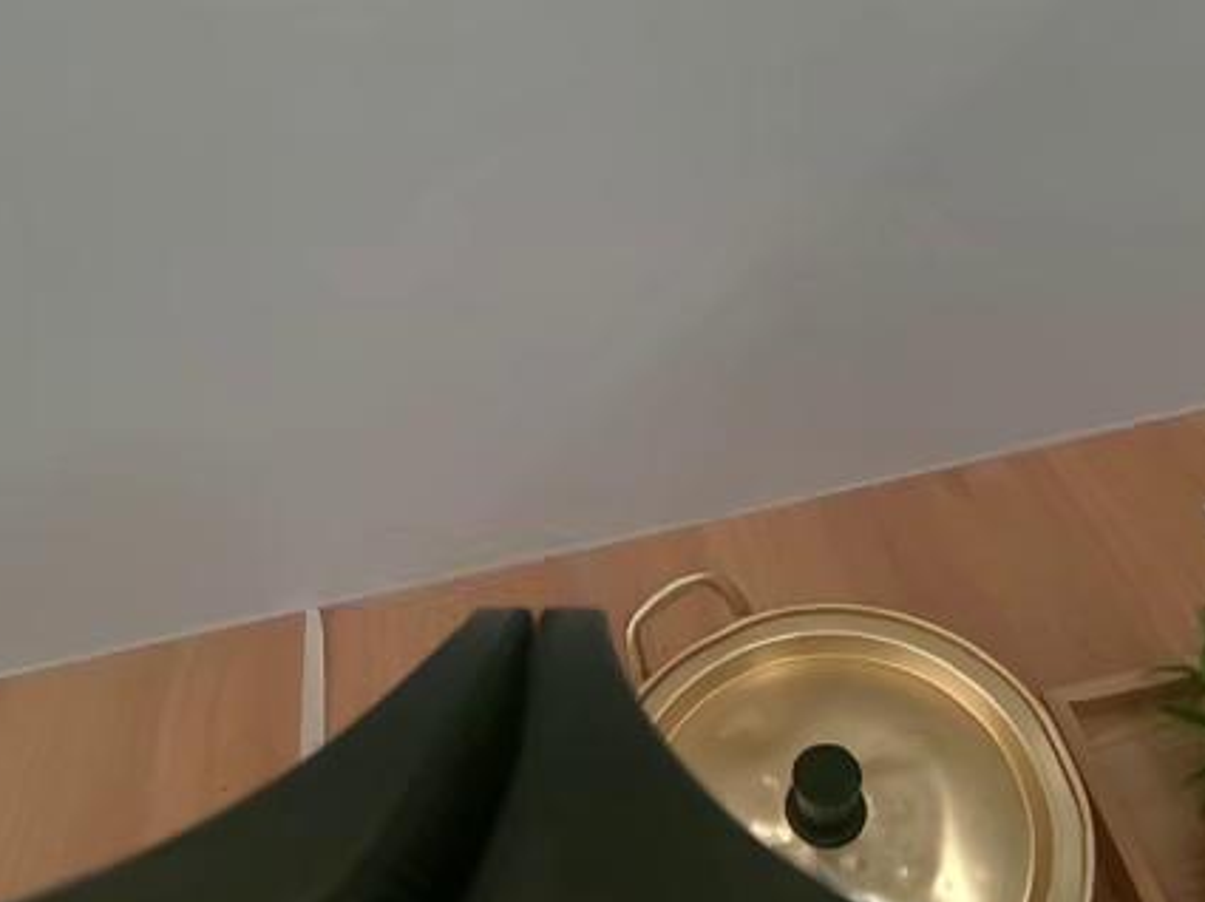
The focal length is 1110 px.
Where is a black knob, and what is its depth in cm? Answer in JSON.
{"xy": [826, 809], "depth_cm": 35.2}
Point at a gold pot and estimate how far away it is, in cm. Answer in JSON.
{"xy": [866, 738], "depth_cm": 39.1}
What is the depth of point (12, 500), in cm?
48.3
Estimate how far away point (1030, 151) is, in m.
0.453
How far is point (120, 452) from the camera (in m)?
0.475
